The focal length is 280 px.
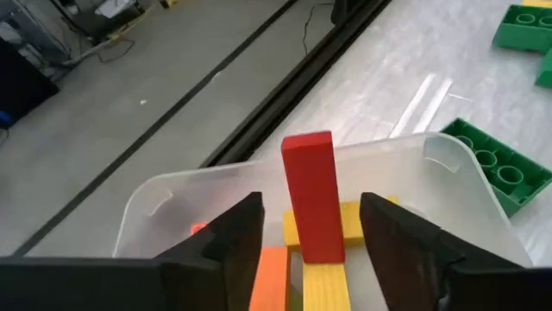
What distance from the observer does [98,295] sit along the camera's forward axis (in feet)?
0.120

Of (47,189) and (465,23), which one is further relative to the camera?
(47,189)

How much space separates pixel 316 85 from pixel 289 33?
71.64 inches

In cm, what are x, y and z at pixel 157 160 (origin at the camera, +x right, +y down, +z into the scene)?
(-65.5, 0.6, 150.9)

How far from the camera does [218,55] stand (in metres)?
1.954

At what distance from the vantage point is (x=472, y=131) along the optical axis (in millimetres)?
189

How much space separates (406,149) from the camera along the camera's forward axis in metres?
0.158

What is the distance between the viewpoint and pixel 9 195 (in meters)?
1.620

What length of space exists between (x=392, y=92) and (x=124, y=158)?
5.405 ft

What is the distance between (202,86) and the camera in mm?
1792

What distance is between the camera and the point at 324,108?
0.858 ft

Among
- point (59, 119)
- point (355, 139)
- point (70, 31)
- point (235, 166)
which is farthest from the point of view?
point (70, 31)

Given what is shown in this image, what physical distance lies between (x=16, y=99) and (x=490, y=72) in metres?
2.780

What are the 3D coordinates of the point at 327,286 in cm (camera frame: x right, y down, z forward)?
(2.7, 6.9, 15.2)

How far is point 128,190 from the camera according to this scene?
4.709 feet

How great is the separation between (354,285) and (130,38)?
2847 millimetres

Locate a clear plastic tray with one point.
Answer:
(448, 168)

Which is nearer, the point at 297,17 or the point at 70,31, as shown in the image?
the point at 297,17
